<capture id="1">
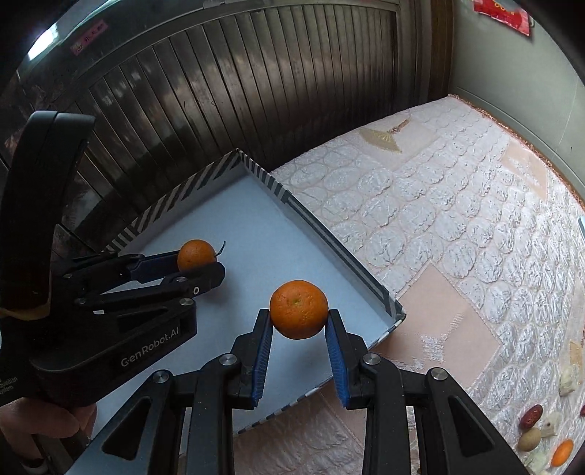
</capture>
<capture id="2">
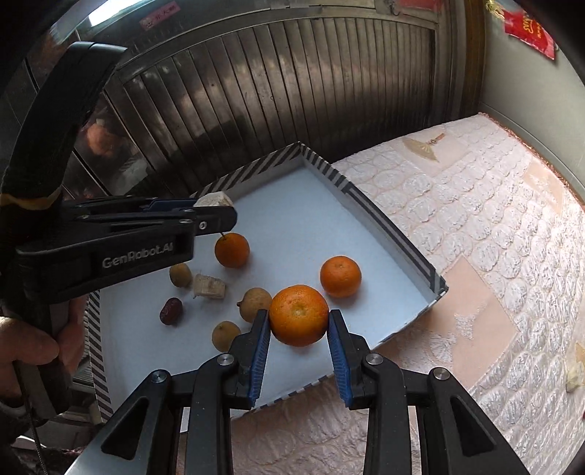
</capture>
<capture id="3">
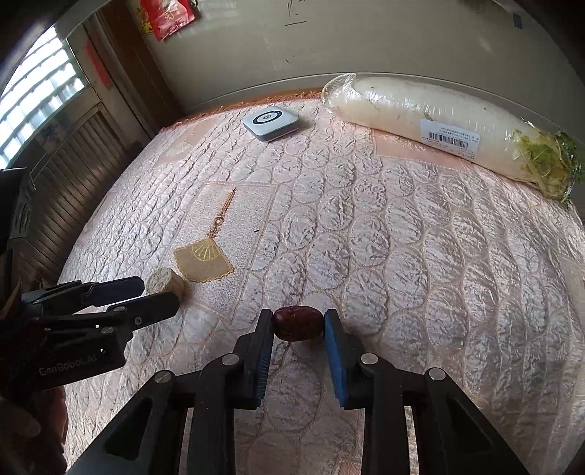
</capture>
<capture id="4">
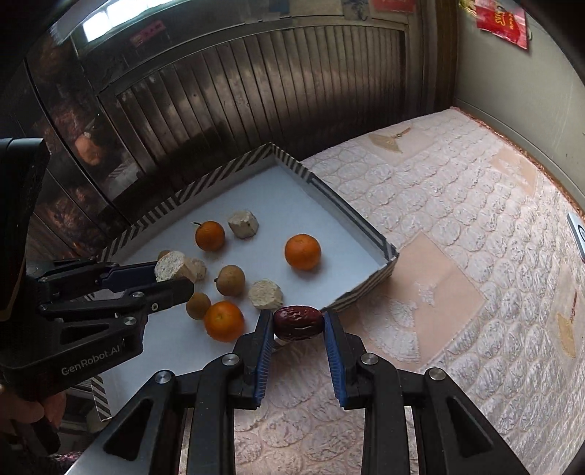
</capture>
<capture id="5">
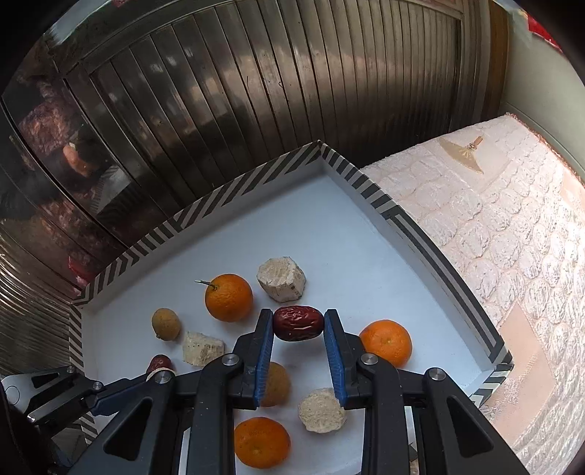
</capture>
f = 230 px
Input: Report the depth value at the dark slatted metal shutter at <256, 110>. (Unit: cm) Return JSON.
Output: {"result_cm": 21.5}
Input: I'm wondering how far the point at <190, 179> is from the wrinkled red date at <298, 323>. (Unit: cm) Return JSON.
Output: {"result_cm": 22.1}
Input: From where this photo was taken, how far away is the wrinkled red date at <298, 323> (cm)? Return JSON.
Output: {"result_cm": 11.1}
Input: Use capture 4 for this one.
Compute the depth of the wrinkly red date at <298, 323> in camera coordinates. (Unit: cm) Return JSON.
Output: {"result_cm": 11.1}
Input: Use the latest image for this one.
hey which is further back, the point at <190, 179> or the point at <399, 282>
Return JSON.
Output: {"result": "point at <190, 179>"}
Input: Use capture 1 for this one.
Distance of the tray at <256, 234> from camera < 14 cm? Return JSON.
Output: {"result": false}
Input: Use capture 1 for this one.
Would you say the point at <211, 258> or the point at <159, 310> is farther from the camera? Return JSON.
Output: {"result": "point at <211, 258>"}
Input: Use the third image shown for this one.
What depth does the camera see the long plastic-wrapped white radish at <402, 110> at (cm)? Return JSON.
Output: {"result_cm": 16.4}
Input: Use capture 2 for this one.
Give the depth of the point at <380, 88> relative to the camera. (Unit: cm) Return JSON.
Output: {"result_cm": 32.4}
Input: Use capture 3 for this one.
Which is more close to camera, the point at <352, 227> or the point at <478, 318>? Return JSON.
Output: {"result": "point at <478, 318>"}
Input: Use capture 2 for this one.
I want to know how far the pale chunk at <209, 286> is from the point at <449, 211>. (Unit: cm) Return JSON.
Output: {"result_cm": 25.3}
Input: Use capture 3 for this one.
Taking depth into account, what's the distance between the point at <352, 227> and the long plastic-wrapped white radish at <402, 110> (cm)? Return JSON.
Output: {"result_cm": 13.4}
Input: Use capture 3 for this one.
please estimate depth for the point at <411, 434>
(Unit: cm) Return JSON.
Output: {"result_cm": 8.6}
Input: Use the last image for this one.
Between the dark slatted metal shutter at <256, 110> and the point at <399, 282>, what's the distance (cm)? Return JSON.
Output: {"result_cm": 23.2}
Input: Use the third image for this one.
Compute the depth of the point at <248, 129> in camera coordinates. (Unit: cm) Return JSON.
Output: {"result_cm": 27.6}
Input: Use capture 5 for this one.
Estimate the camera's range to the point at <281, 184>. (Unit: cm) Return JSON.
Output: {"result_cm": 19.9}
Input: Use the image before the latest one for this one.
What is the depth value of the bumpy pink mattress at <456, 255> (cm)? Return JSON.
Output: {"result_cm": 18.5}
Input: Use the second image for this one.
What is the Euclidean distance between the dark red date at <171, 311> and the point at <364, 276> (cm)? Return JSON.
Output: {"result_cm": 18.0}
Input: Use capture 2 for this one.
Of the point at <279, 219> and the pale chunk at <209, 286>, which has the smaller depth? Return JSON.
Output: {"result": "pale chunk at <209, 286>"}
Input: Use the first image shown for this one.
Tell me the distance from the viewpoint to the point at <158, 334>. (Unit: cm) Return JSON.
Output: {"result_cm": 7.7}
